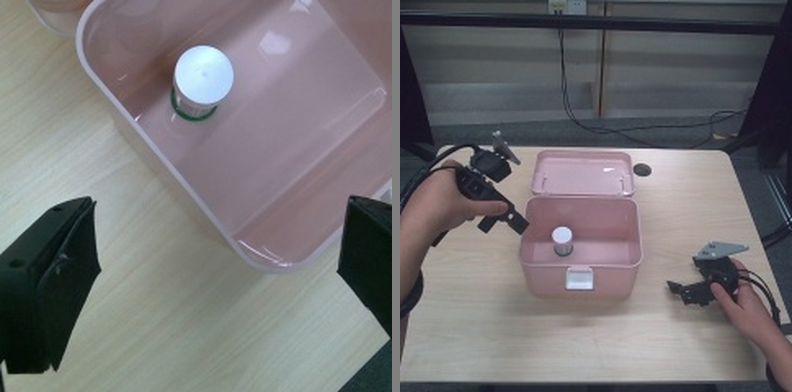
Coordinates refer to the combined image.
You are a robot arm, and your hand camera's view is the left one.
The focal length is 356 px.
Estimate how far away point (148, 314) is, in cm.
28.4
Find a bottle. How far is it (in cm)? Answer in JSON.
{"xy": [203, 84], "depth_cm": 23.7}
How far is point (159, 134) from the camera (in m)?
0.29
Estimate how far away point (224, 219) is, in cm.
29.2
